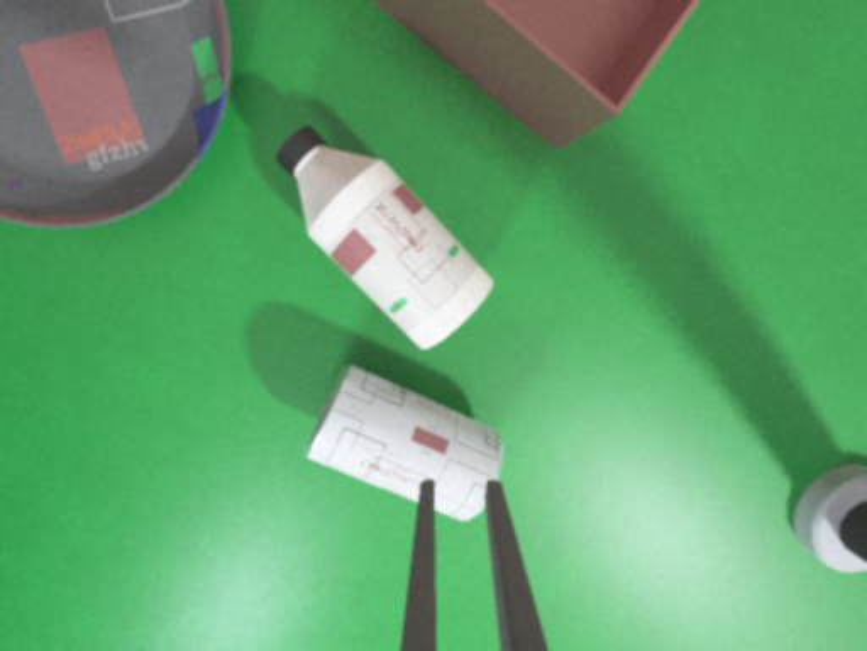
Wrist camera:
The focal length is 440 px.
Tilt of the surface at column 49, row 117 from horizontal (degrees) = 0
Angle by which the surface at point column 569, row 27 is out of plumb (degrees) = 90
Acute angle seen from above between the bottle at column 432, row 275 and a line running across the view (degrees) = 46
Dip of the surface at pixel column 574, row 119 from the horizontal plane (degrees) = 90
